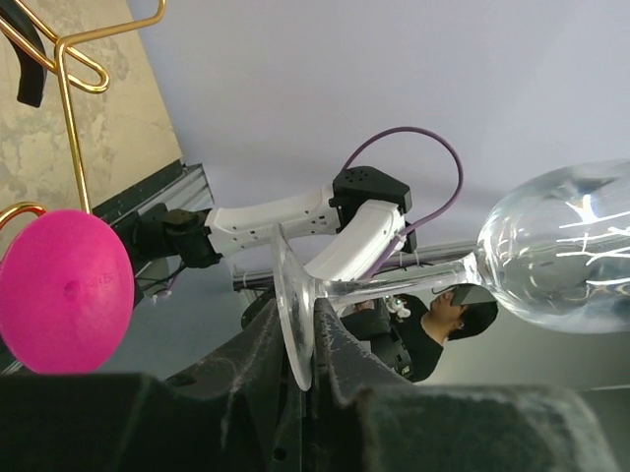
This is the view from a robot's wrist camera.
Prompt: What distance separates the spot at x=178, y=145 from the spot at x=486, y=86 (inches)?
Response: Approximately 25.6 in.

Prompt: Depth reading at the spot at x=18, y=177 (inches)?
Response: Approximately 17.7 in.

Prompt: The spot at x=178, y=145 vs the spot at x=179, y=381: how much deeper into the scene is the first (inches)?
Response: Approximately 30.9 in.

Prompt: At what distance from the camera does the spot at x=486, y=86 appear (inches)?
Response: Approximately 27.9 in.

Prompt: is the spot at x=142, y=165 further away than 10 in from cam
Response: Yes.

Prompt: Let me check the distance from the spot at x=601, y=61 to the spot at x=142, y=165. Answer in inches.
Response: Approximately 32.8 in.

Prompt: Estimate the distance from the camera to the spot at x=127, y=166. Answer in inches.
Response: Approximately 25.4 in.

